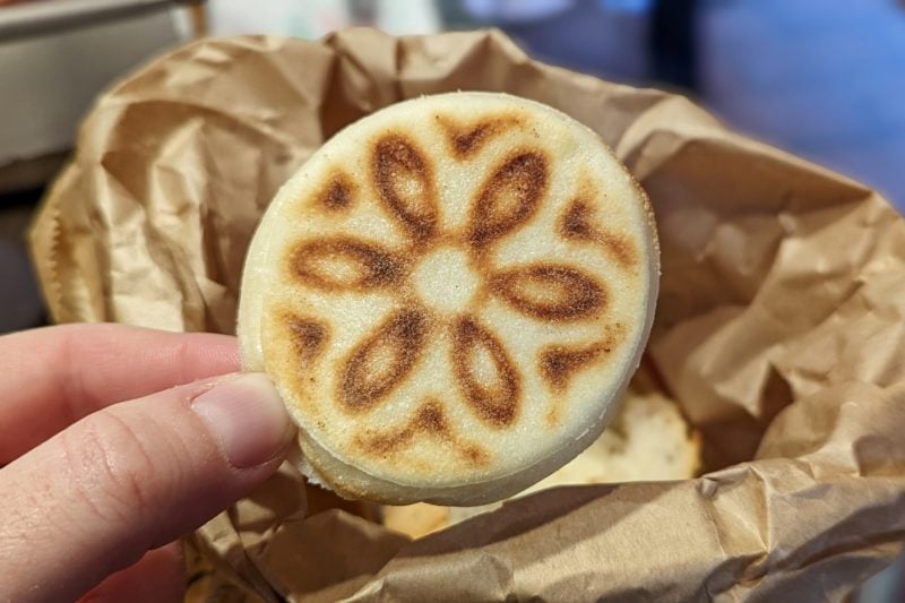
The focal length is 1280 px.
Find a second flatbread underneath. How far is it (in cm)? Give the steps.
Position in the image: (603, 462)
Edge pixels: (390, 527), (689, 430)
Apparent size = √((689 − 390)² + (527 − 430)²) = 314 px
True size ≈ 7.0 cm
Depth = focal length × true size ÷ apparent size = 1280 × 7.0 ÷ 314 = 28.5 cm
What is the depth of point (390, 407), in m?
0.215
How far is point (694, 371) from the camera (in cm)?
28.3
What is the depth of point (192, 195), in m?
0.264
